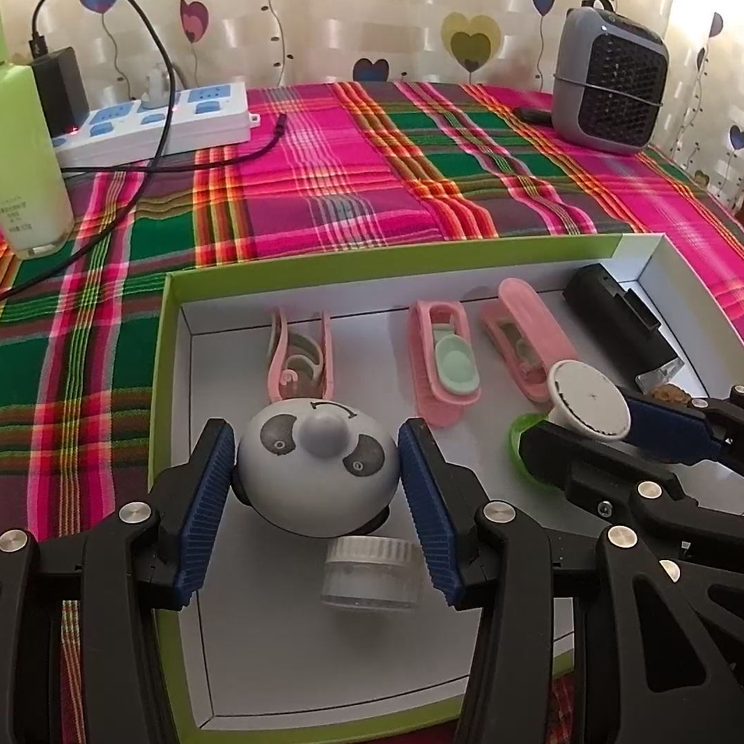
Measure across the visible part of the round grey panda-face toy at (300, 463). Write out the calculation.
Physical size ≈ 4.4 cm
Edges: (237, 448), (396, 488)
Apparent size = √((396 - 237)² + (488 - 448)²) = 164 px
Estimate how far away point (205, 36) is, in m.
0.343
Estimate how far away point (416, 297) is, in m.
0.172
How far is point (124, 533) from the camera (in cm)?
6.8
